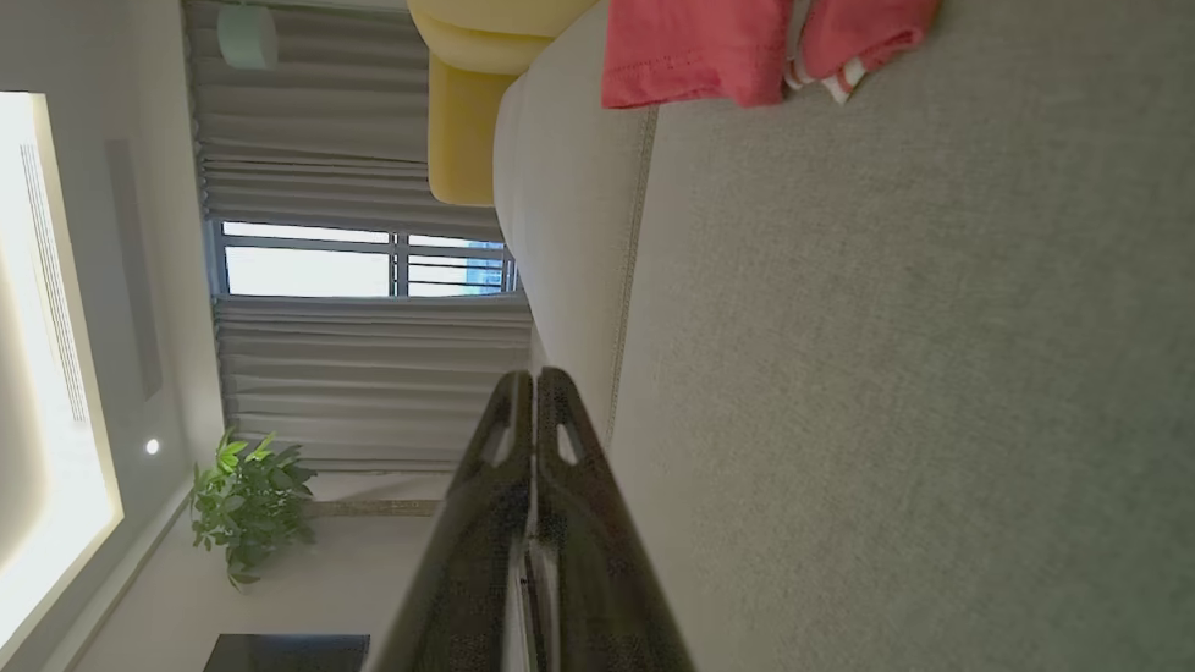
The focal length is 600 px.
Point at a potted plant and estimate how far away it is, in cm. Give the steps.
Location: (253, 507)
Edges: (203, 547), (299, 453)
Size in the image = sqrt((299 - 203)^2 + (547 - 453)^2) = 134 px
Physical size ≈ 74.4 cm
Depth = focal length * physical size / size in the image = 600 * 74.4 / 134 = 333.1 cm
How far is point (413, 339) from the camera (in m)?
3.98
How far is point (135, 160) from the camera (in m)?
3.31
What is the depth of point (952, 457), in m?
0.14
